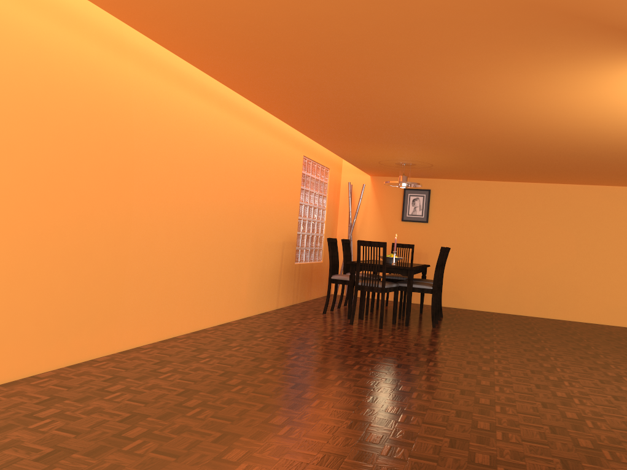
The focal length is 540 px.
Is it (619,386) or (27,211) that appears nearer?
(27,211)

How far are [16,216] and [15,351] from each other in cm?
64

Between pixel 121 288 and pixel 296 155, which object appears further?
pixel 296 155

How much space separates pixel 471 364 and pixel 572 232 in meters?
3.85

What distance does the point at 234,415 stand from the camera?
2348 mm

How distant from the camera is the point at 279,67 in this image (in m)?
3.01

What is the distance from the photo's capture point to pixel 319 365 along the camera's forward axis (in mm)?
3378

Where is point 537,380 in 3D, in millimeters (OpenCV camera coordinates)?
(1422, 924, 3464)

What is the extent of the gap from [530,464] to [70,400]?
6.28ft

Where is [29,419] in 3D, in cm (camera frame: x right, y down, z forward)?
(-111, 72, 212)

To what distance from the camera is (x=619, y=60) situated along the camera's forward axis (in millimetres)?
2497

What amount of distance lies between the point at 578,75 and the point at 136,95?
2474 mm

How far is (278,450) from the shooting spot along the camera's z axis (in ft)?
6.58

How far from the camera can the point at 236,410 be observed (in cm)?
242

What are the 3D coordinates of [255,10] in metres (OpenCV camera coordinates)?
(-0.24, -0.93, 2.26)

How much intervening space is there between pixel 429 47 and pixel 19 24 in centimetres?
187

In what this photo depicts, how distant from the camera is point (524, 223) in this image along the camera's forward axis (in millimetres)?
7027

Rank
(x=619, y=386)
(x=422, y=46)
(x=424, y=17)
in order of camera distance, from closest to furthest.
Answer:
(x=424, y=17) → (x=422, y=46) → (x=619, y=386)

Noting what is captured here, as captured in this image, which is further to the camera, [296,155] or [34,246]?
[296,155]

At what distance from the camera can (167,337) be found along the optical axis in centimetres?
383

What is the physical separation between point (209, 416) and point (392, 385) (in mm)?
1150

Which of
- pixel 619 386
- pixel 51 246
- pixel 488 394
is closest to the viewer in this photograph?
pixel 51 246

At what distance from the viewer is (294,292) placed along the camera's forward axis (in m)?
6.27
